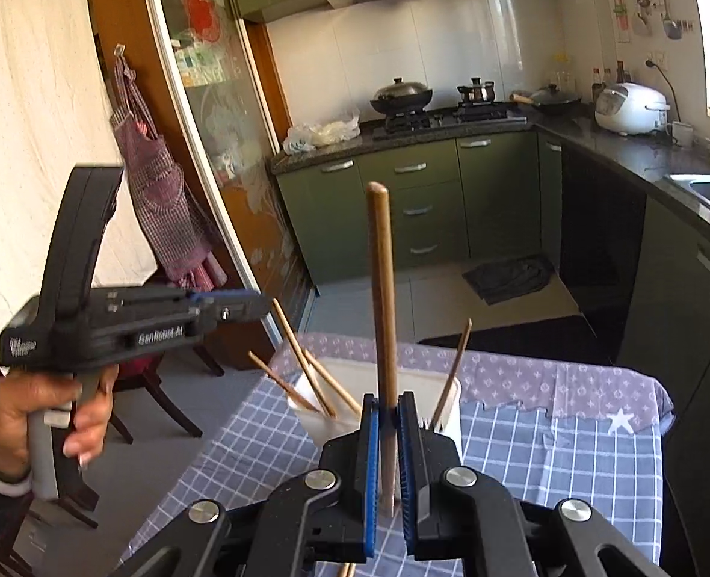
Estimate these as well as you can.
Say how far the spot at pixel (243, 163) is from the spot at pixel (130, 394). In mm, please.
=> Estimated: 1440 millimeters.
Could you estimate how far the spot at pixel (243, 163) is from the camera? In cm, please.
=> I'd estimate 148.7 centimeters.
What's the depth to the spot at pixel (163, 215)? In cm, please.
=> I'd estimate 119.6 centimeters.
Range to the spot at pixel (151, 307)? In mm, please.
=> Roughly 189 millimeters.
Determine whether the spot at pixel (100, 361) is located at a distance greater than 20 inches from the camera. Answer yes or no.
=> No
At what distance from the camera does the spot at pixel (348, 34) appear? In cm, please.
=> 176.4 centimeters or so.
